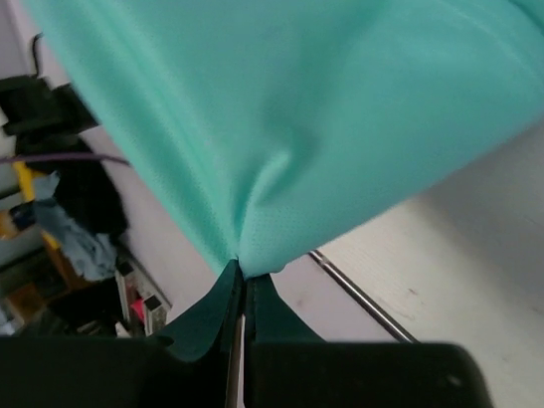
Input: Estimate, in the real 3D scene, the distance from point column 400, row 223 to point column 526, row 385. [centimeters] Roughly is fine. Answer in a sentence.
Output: Measured point to point, point column 400, row 223 and point column 526, row 385 are 15 cm apart.
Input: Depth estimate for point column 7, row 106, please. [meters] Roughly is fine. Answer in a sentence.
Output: The range from the camera to point column 7, row 106 is 0.44 m.
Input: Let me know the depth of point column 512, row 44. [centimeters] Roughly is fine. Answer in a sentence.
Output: Point column 512, row 44 has a depth from the camera of 16 cm.
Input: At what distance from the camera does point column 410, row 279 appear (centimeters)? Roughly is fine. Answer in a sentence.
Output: Relative to the camera, point column 410, row 279 sits at a depth of 31 cm.
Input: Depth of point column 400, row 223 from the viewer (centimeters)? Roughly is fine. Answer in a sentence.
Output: Looking through the camera, point column 400, row 223 is about 29 cm away.
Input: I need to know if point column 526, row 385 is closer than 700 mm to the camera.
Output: Yes.
